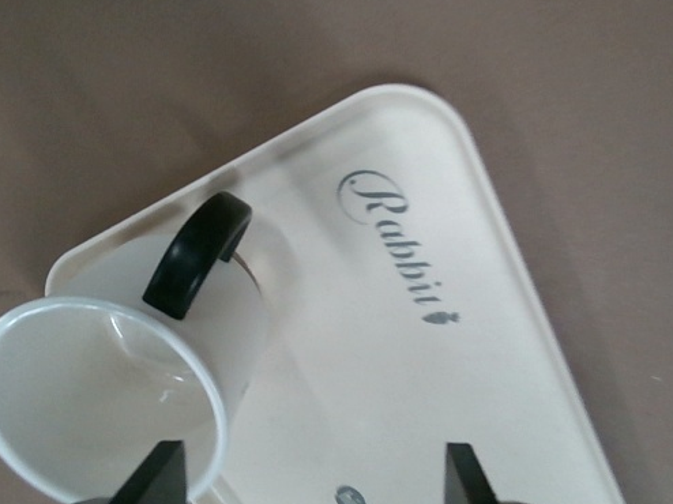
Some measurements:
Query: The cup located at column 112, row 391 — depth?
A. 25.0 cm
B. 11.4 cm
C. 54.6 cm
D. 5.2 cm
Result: A
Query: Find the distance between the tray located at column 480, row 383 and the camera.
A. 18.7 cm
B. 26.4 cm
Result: B
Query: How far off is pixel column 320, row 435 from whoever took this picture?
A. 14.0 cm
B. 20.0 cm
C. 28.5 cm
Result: C
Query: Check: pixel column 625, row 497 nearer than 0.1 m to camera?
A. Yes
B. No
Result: B
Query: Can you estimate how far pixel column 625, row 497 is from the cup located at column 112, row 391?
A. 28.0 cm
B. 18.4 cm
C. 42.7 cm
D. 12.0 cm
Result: A
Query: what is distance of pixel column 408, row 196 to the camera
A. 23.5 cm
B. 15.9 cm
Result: A
